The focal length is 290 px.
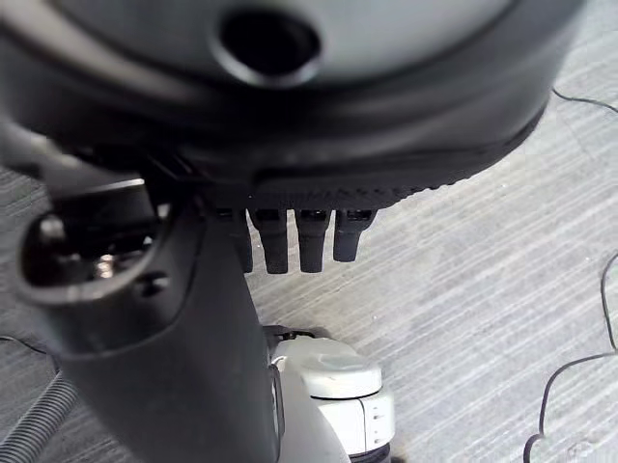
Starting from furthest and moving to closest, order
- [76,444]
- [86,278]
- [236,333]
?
1. [76,444]
2. [236,333]
3. [86,278]

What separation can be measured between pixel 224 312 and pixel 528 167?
0.703 metres

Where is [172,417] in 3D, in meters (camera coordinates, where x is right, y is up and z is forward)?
(-0.028, -0.036, 0.060)

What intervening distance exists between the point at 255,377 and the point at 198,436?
0.065 feet

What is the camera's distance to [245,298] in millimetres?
83

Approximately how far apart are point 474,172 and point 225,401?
0.081m

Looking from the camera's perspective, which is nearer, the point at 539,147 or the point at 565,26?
the point at 565,26

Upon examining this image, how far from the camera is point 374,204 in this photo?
88mm

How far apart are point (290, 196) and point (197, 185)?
0.023 meters

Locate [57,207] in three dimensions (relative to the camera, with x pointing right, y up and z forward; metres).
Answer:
(-0.043, 0.006, 0.050)

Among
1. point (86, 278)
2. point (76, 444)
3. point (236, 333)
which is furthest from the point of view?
point (76, 444)

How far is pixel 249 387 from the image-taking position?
7.9 cm

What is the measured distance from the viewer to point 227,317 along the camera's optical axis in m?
0.070

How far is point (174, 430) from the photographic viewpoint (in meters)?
0.062

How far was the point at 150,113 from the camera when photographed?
50 mm

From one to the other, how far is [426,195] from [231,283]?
0.569 meters

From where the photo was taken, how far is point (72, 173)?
5.1 centimetres

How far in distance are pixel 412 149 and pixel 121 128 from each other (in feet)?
0.181

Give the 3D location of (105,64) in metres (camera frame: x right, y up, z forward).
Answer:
(-0.031, 0.027, 0.045)

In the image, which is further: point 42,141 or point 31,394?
point 31,394

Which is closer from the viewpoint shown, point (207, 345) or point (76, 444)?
point (207, 345)

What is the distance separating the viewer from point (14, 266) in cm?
4.0

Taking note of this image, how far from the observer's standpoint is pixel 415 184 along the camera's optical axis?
2.77 inches
